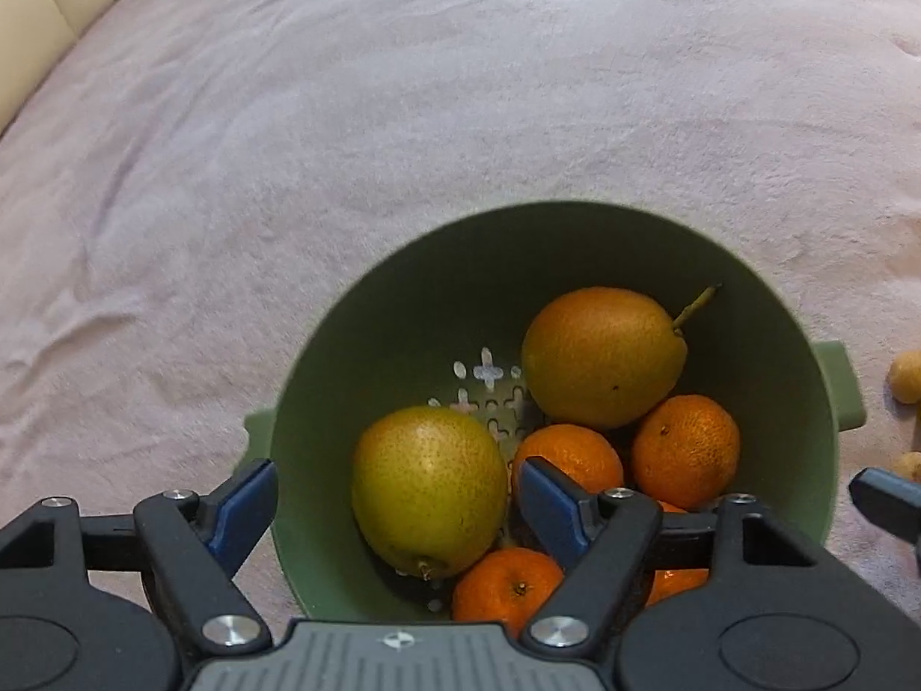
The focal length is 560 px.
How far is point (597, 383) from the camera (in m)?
0.20
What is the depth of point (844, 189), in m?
0.26
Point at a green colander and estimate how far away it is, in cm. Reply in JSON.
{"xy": [791, 352], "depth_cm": 16.1}
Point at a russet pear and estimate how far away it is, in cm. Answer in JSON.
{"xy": [604, 356], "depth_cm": 19.9}
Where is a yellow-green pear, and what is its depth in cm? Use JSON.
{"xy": [430, 489], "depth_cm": 18.8}
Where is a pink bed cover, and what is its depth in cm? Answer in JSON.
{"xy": [395, 83], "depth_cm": 44.5}
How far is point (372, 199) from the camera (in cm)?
36.4
